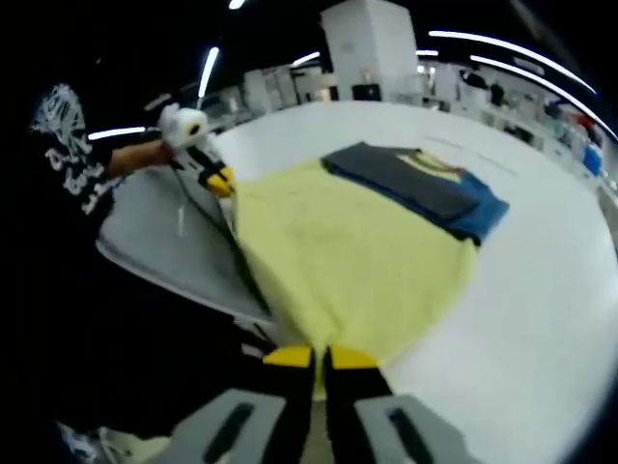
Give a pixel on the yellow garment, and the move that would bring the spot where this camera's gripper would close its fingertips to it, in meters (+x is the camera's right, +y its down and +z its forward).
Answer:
(352, 256), offset (0.022, -0.051, 0.057)

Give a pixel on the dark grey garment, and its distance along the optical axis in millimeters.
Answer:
(415, 184), 275 millimeters

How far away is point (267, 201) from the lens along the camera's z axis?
27.7 cm

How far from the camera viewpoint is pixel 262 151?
1.888ft

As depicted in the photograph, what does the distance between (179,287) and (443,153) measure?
1.755 ft

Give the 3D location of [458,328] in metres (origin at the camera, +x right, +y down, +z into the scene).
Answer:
(0.121, 0.065, 0.133)

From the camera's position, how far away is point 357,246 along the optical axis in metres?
0.194

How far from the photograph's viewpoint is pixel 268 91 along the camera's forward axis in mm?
4442

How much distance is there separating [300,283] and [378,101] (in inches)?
116.40

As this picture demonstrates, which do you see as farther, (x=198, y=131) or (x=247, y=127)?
(x=247, y=127)

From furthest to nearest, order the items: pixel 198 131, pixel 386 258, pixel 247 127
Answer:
pixel 247 127
pixel 198 131
pixel 386 258

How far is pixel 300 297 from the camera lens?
14.4 cm

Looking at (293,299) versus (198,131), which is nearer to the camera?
(293,299)

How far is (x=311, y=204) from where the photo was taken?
26.0 cm

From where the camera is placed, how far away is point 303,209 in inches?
10.02

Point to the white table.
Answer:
(542, 319)

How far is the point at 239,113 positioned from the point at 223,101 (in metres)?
0.673

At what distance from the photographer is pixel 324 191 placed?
27.9 centimetres

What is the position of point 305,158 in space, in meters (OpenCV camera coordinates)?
(-0.024, -0.219, 0.442)

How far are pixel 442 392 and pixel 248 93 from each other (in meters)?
6.567
